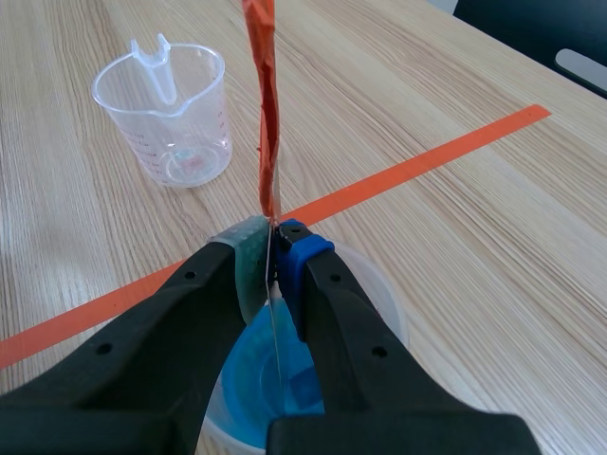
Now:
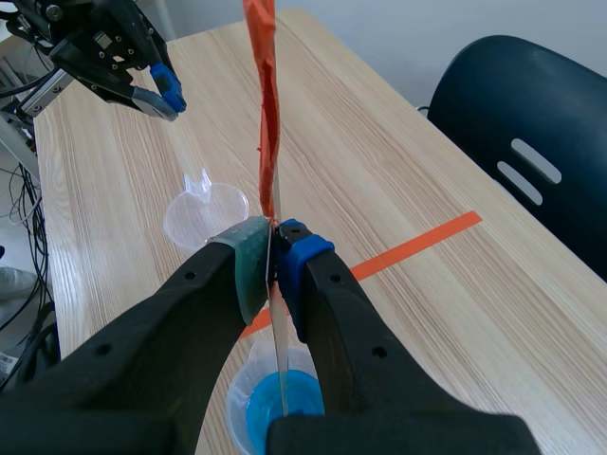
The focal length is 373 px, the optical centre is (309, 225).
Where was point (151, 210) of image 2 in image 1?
[95, 119]
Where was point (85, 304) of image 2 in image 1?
out of view
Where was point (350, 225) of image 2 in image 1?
[370, 124]
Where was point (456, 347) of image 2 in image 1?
[551, 268]
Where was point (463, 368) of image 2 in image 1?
[568, 297]
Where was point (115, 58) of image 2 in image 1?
out of view
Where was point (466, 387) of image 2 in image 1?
[579, 324]
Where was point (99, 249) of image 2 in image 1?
[14, 165]
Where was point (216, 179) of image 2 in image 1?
[186, 83]
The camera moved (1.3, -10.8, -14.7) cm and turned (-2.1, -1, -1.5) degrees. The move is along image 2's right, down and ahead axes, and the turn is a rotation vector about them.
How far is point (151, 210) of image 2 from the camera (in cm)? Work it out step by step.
In image 1: (95, 119)
Lens distortion: small
Corrected for the turn = (95, 119) rotated by (2.1, 1, 1.5) degrees = (104, 100)
Disparity in y = 100 − 210 = -110 px
Pixels from centre = 100 − 225 = -125 px
Depth = (focal length × move down − pixels from centre × move ahead) ÷ disparity = (373 × (-10.8) − (-125) × (-14.7)) ÷ (-110) = (-4028.4 − 1837.5) ÷ (-110) = -5865.9 ÷ (-110) = 53.3 cm
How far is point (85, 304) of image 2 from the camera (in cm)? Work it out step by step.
In image 1: out of view, so can't triangulate
Depth ≈ 44.6 cm
